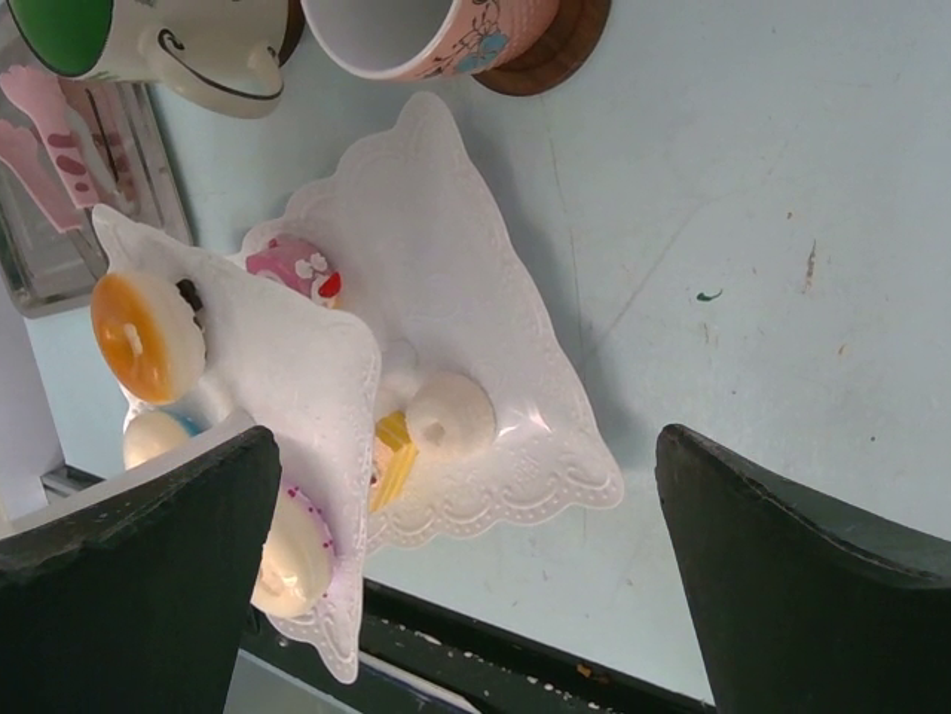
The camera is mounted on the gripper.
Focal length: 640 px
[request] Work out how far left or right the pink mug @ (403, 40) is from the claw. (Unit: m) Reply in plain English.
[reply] The sideways correction needed to align the end effector with the pink mug @ (403, 40) is 0.027 m to the left.
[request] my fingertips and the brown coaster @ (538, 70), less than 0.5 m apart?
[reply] Yes.
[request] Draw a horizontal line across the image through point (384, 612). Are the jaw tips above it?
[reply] Yes.
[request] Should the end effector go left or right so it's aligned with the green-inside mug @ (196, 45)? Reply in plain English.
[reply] Measured against the claw, the green-inside mug @ (196, 45) lies left.
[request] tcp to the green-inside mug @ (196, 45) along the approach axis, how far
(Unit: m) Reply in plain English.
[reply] The along-axis distance from the fingertips to the green-inside mug @ (196, 45) works out to 0.257 m.
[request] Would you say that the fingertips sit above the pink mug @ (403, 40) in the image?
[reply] No.
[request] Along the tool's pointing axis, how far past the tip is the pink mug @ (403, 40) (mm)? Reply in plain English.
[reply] The remaining forward travel before the fingers are even with the pink mug @ (403, 40) is 198 mm.
